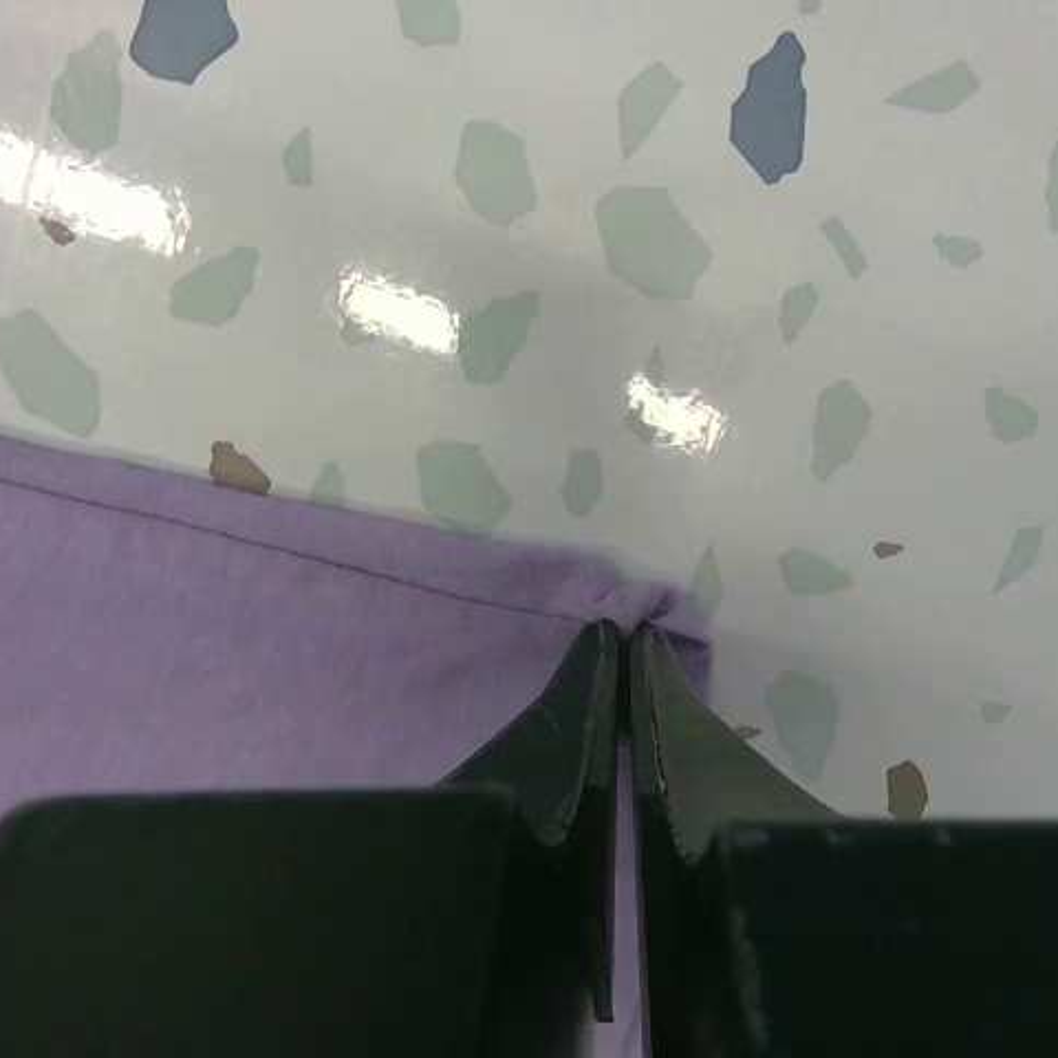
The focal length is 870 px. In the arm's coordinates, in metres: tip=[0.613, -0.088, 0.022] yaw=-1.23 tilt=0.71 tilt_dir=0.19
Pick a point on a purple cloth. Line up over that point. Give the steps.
Purple cloth: pixel (126, 627)
Going straight down, the gripper lands at: (621, 639)
Error right in the picture: about -0.083 m
Error up in the picture: about 0.005 m
Picture right, in the arm's axes = (cos(yaw), sin(yaw)) = (cos(-1.23), sin(-1.23)) = (0.334, -0.942)
Picture up, in the arm's axes = (-sin(yaw), cos(yaw)) = (0.942, 0.334)
Move = error right * picture right + error up * picture up = -0.083 * (0.334, -0.942) + 0.005 * (0.942, 0.334) = (-0.023, 0.080) m
Target = tip + move = (0.613, -0.088) + (-0.023, 0.080) = (0.590, -0.008) m
Distance to move = sqrt((-0.023)^2 + 0.080^2) = 0.083 m
Lined up to begin with (within 0.02 m)? 0.083 >= 0.02, so no
